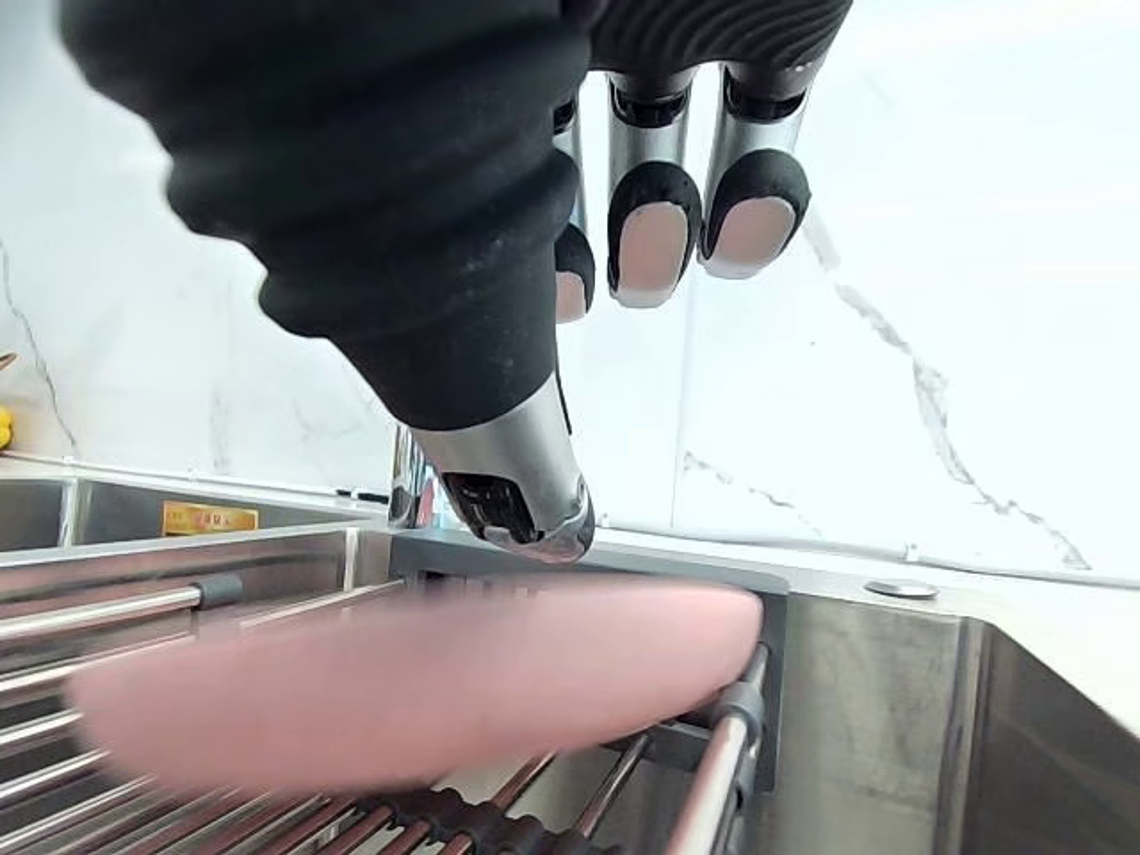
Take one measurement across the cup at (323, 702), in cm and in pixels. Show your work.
Physical size ≈ 15.7 cm
Endpoints: (87, 740), (756, 635)
Size in pixels = √((756 − 87)² + (740 − 635)²) = 677 px
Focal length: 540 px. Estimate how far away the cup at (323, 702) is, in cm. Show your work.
Depth = focal length × physical size ÷ size in pixels = 540 × 15.7 ÷ 677 = 12.5 cm
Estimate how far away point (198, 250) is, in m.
0.679
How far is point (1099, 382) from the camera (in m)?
0.357
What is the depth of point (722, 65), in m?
0.074
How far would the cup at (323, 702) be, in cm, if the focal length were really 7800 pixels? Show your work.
Depth = focal length × physical size ÷ size in pixels = 7800 × 15.7 ÷ 677 = 180.9 cm
